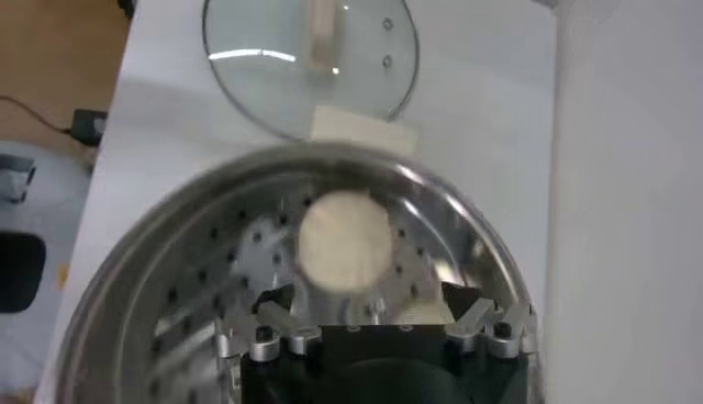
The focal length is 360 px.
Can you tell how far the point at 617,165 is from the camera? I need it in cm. 46.2 cm
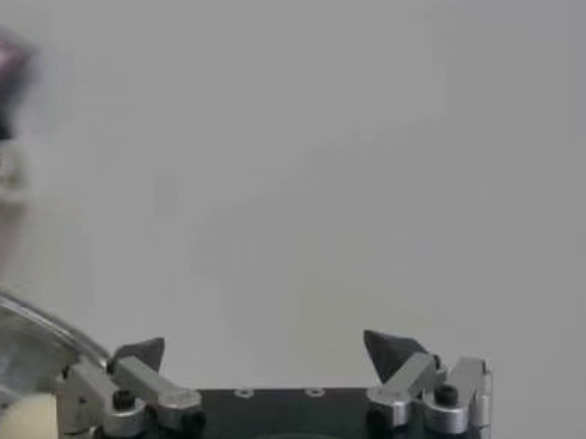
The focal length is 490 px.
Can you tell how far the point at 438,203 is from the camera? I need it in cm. 59.7 cm
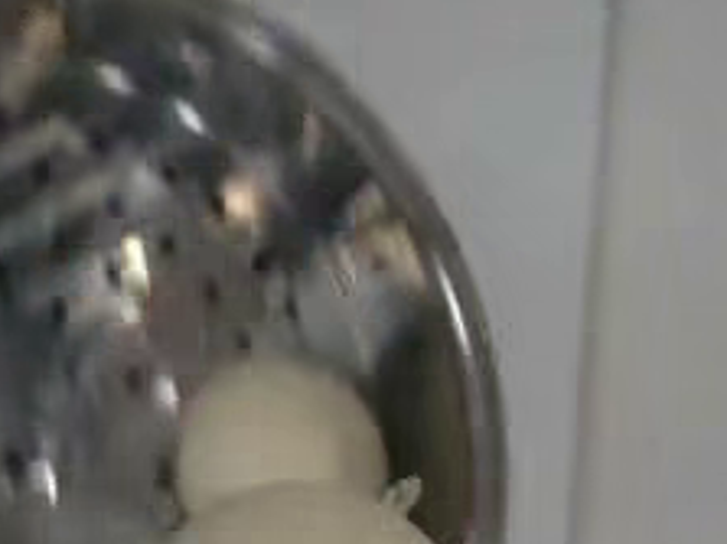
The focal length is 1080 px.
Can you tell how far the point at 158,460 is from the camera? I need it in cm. 36.9 cm
